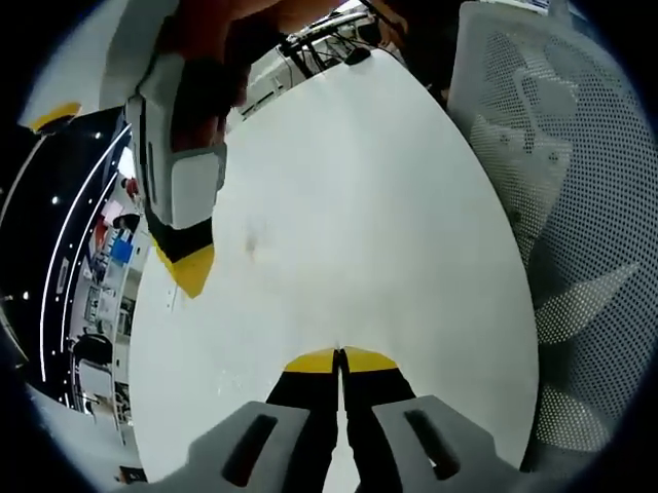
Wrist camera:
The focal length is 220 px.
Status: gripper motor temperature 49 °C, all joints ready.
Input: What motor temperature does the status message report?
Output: The status message reports a gripper motor temperature of 49 °C.
Input: From the camera's point of view, is the table at pixel column 370, row 205 or pixel column 403, row 279 farther away? Tell me briefly.
Output: The table at pixel column 370, row 205, by depth.
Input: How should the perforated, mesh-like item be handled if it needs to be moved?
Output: Grip it gently by its solid rim and lift it slowly, so the thin perforated sides don't bend or snag.
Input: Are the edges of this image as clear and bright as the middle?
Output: No, the corners are dark and the wide-angle view looks distorted toward the edges.
Input: What distance separates pixel column 469, row 116 from the table at pixel column 370, row 205? Tell me briefly.
Output: roughly 163 mm
Input: depth from camera for pixel column 365, row 133
Tell me briefly.
Output: The camera is 283 mm from pixel column 365, row 133.
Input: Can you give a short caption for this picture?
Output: A gripper's-eye view of a white tabletop, with a second gripper and a perforated object at the sides.
